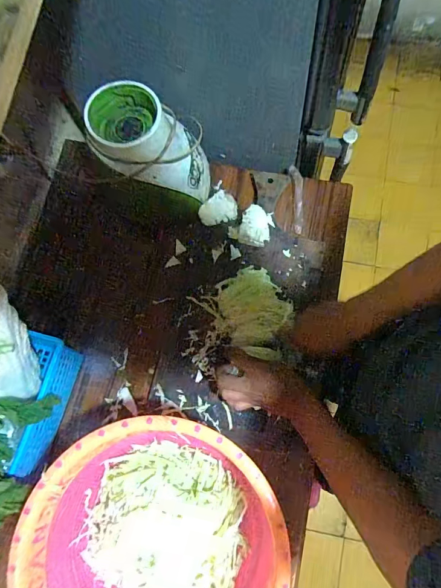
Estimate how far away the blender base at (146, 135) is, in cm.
58.4
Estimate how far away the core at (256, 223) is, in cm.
63.5
